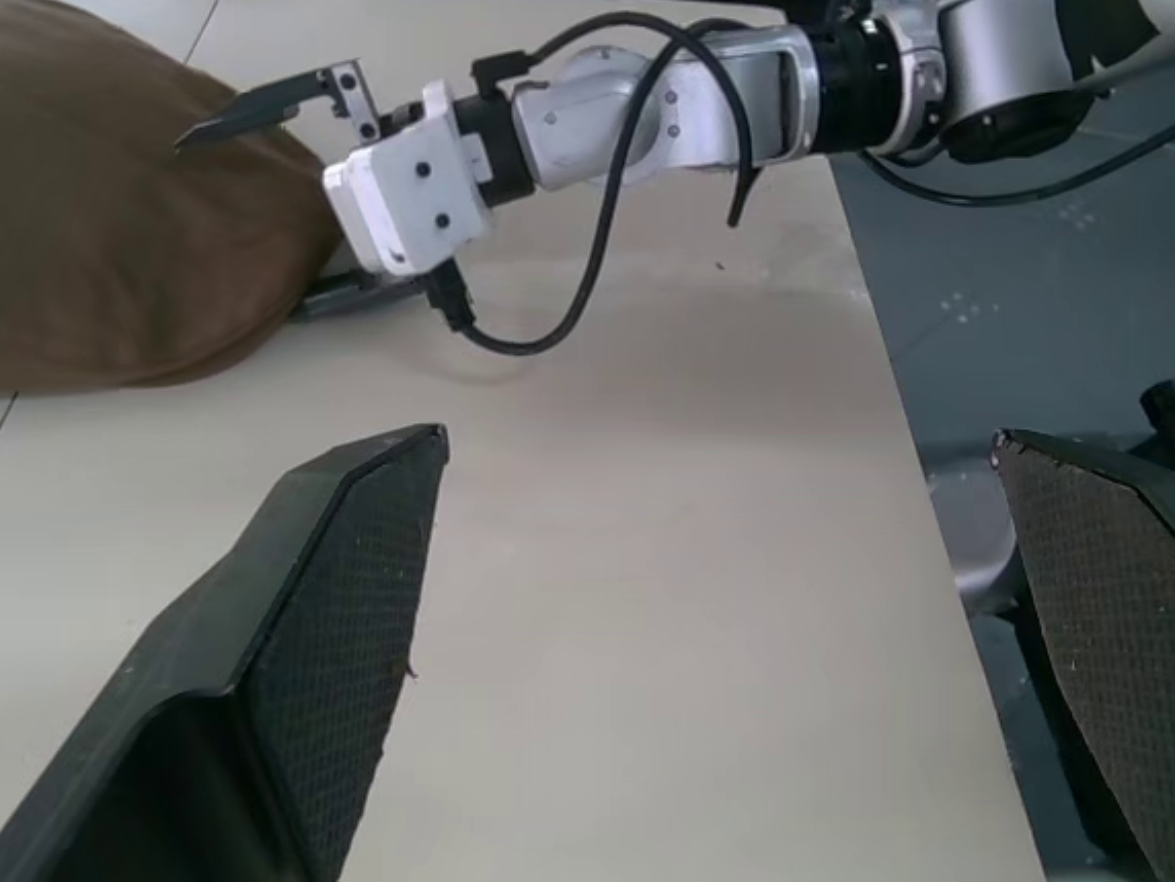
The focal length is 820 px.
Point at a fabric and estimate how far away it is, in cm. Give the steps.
Position in the image: (144, 264)
Endpoints: (163, 56), (163, 383)
Apparent size = 383 - 56 = 327 px
True size ≈ 14.8 cm
Depth = focal length · true size / apparent size = 820 · 14.8 / 327 = 37.1 cm
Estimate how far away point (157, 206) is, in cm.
34.6
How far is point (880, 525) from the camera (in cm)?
36.4
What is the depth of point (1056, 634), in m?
0.089
